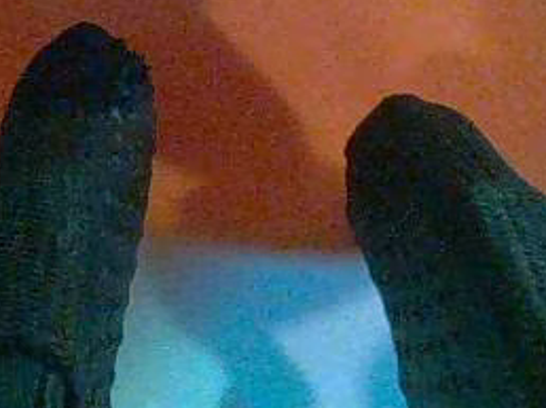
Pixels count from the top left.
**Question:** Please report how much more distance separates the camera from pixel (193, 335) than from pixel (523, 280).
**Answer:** About 46 mm.

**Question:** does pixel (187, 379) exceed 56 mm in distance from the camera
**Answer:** Yes.

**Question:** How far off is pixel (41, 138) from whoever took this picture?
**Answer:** About 77 mm.

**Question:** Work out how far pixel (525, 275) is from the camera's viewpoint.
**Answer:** About 72 mm.

